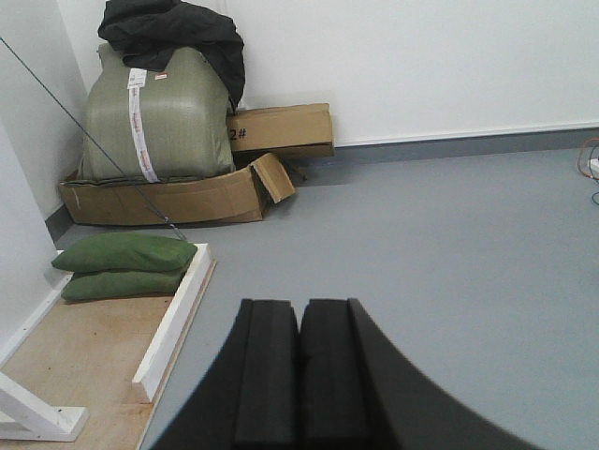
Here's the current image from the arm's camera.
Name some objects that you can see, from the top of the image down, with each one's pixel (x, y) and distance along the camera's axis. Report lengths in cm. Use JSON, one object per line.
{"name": "black jacket", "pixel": [148, 33], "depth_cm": 193.3}
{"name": "green sandbag", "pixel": [183, 111], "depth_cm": 187.0}
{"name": "cardboard box", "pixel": [299, 130], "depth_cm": 210.7}
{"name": "cardboard box", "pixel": [241, 195], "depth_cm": 195.9}
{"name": "green sandbag", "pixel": [108, 250], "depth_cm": 158.7}
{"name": "green sandbag", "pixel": [104, 284], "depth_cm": 160.5}
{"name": "white wooden frame", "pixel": [37, 315], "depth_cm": 158.4}
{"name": "white wooden frame", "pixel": [153, 370], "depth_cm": 124.2}
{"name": "white wooden frame", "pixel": [23, 415], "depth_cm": 111.0}

